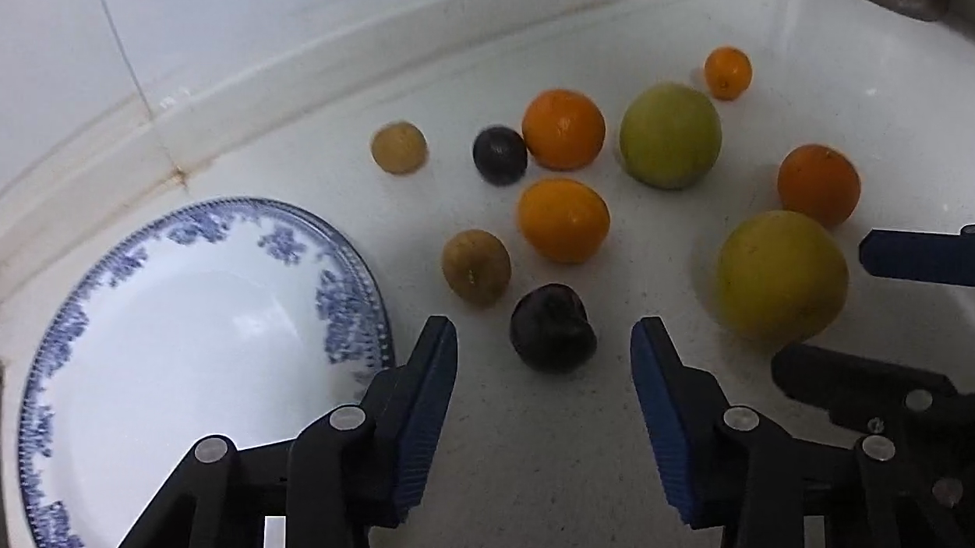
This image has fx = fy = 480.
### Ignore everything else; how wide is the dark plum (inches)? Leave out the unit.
1.0

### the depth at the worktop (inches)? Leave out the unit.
4.9

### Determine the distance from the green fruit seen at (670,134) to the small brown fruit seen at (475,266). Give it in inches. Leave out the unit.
3.9

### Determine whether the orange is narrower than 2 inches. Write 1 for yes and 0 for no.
1

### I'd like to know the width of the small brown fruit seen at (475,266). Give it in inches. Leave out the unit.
1.1

